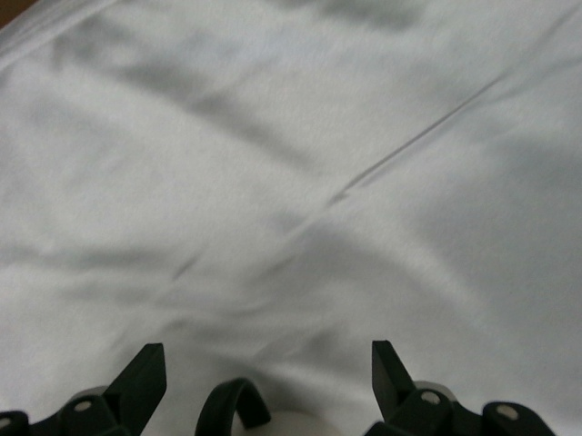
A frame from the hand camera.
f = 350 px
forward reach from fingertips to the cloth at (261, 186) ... 38 mm
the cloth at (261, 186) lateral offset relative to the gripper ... left by 6 mm
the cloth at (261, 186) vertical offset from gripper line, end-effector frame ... up by 74 mm
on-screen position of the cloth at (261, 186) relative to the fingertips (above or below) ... above
